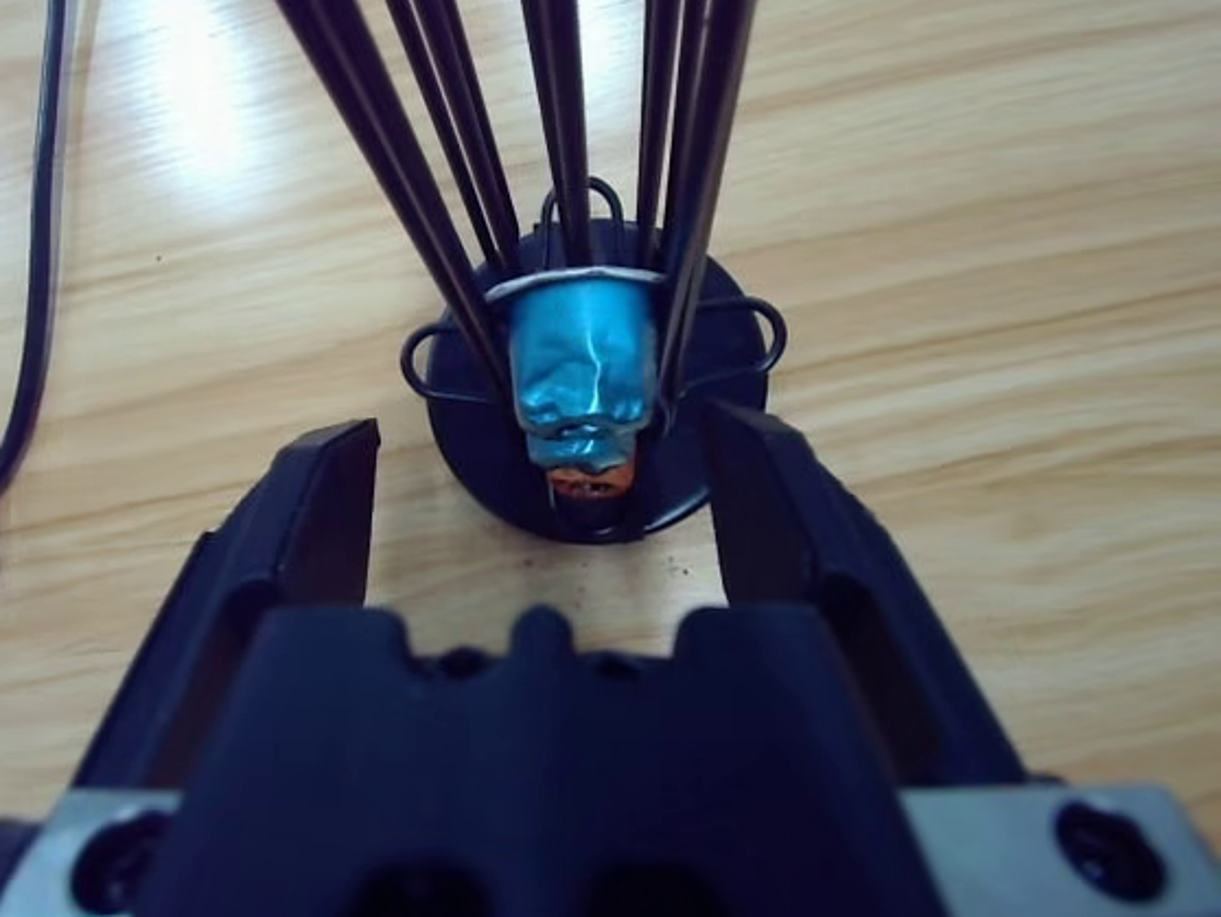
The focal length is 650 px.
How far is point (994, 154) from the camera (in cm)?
22.0
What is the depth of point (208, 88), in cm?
26.4
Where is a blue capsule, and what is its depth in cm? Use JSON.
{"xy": [585, 368], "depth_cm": 11.2}
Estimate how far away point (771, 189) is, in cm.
22.6
